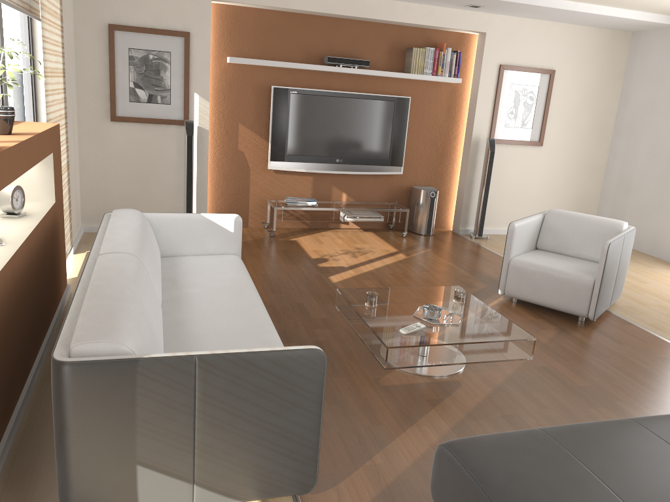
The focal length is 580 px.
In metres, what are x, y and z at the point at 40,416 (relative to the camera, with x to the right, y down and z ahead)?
(-1.36, 0.76, 2.67)

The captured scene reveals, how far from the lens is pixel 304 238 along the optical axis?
623cm

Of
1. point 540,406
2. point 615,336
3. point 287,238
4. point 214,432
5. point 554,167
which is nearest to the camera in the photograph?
point 214,432

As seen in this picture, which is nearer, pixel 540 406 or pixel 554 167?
pixel 540 406

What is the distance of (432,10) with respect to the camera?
6206 mm

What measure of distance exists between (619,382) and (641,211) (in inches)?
161

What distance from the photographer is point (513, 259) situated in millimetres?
4621

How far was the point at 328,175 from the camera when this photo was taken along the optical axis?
664 cm

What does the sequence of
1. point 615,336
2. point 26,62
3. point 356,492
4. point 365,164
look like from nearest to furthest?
point 356,492 → point 615,336 → point 26,62 → point 365,164

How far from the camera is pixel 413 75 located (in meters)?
6.40

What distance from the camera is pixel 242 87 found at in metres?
6.10

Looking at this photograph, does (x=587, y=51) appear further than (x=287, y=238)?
Yes

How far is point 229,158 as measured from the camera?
627 centimetres

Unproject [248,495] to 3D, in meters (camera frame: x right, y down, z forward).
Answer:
(-0.32, 0.91, 2.15)

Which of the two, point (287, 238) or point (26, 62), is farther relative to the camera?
point (287, 238)

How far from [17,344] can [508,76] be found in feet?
19.1

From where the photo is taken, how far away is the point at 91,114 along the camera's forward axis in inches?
218

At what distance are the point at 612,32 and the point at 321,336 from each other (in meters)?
5.58

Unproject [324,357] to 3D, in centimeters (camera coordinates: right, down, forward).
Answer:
(-4, 38, 209)

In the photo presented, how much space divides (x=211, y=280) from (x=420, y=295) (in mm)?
1348

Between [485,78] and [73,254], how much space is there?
4714mm

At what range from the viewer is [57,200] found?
12.3 feet

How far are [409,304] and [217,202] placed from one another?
3360mm
